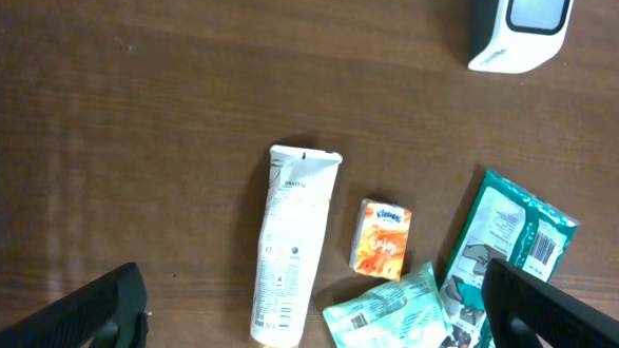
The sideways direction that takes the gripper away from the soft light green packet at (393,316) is left.
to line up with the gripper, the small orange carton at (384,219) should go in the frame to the left.
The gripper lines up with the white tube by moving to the left.
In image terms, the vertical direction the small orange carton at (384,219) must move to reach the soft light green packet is down.
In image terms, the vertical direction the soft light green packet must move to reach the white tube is up.
